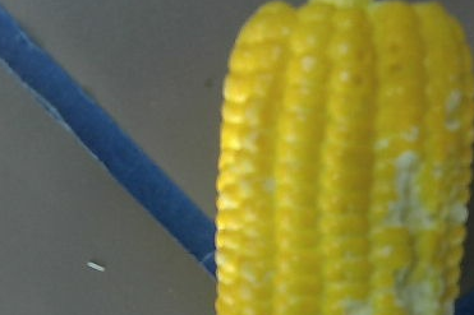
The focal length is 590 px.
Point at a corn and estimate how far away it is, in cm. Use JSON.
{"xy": [349, 130], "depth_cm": 10.1}
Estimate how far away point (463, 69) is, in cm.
10.6
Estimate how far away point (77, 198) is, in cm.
15.1
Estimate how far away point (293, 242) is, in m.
0.106
